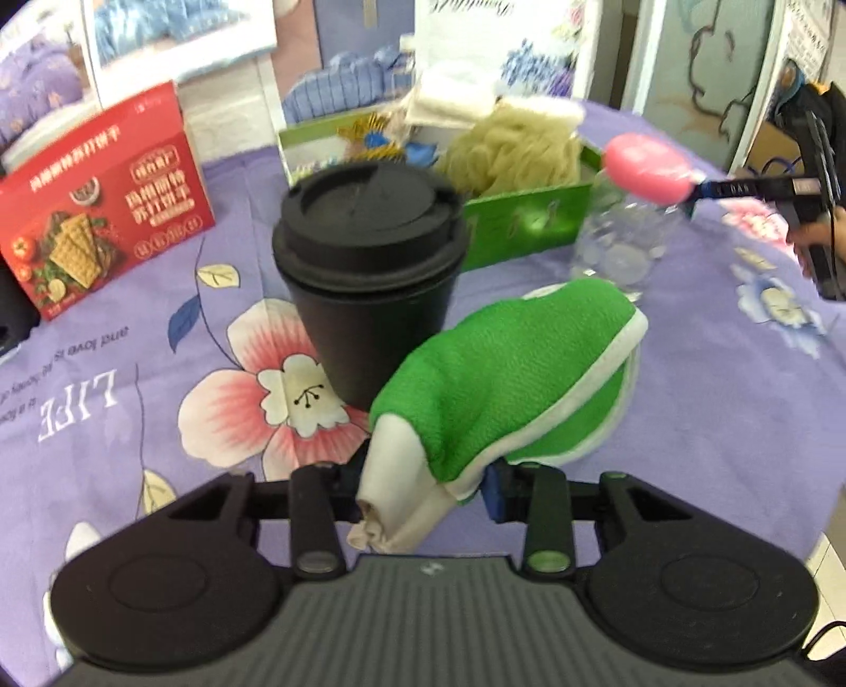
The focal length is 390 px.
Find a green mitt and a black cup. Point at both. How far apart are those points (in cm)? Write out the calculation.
Green mitt: pixel (535, 378), depth: about 11.3 cm
Black cup: pixel (371, 242), depth: about 13.7 cm
Offset across the image: about 7.1 cm
Depth offset = 13.7 - 11.3 = 2.4 cm
Distance = sqrt(offset across the image^2 + depth offset^2) = sqrt(7.1^2 + 2.4^2) = 7.5 cm
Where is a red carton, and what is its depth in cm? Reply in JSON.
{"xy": [116, 192], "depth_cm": 24.6}
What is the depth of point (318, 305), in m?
0.152
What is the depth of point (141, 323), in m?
0.260
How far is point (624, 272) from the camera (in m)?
0.267
